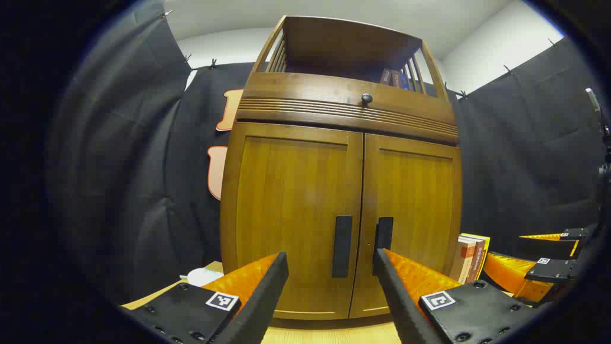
- What depth would a depth sensor at the camera report for the surface at (321, 144)? (Unit: cm) Use a full sentence.
- The distance between the lens and the surface at (321, 144) is 38.1 cm.
- How far away from the viewer does the surface at (425, 99) sit? (Unit: cm) Use a full sentence.
- In camera coordinates, the surface at (425, 99) has a depth of 39.4 cm.
- the depth at the small round knob at (366, 98)? (Unit: cm) Use a full sentence.
- In camera coordinates, the small round knob at (366, 98) has a depth of 38.3 cm.
- How far from the camera would you say the shoe cabinet at (341, 188) is? (Unit: cm) Use a full sentence.
- The shoe cabinet at (341, 188) appears at a camera distance of 37.1 cm.
- Pick the farther one: the surface at (377, 70) or the surface at (292, 149). Use a full sentence.
- Between the surface at (292, 149) and the surface at (377, 70), the one that lies farther from the camera is the surface at (377, 70).
- Work out how far the surface at (273, 107) is from the camera's viewpoint. (Unit: cm) Use a full sentence.
- Measured from the camera, the surface at (273, 107) is 39.0 cm away.
